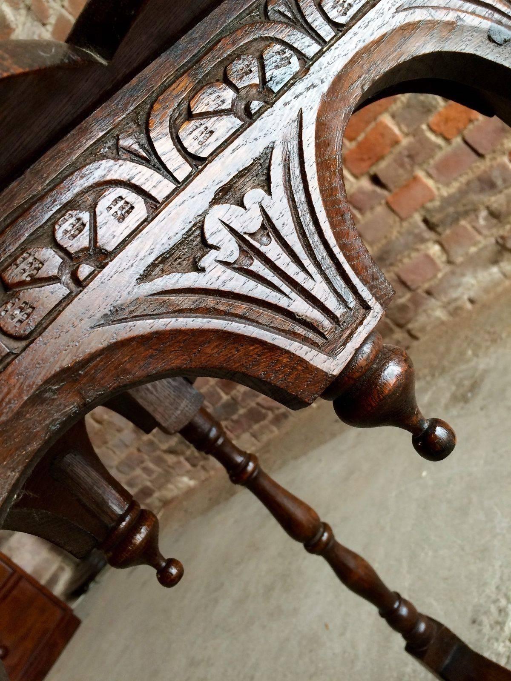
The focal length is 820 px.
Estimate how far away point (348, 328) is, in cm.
41.1
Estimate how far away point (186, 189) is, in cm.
40.4
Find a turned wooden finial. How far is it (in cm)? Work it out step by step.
Position in the image: (388, 397)
Edge pixels: (349, 361), (448, 454)
Size in the image = √((448 - 349)² + (454 - 361)²) = 136 px
True size ≈ 7.0 cm
Depth = focal length · true size / size in the image = 820 · 7.0 / 136 = 42.2 cm
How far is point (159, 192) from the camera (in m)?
0.40
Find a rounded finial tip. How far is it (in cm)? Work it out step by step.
Position in the image: (434, 441)
Edge pixels: (420, 454), (449, 426)
Size in the image = √((449 - 420)² + (454 - 426)²) = 40 px
True size ≈ 2.2 cm
Depth = focal length · true size / size in the image = 820 · 2.2 / 40 = 45.1 cm
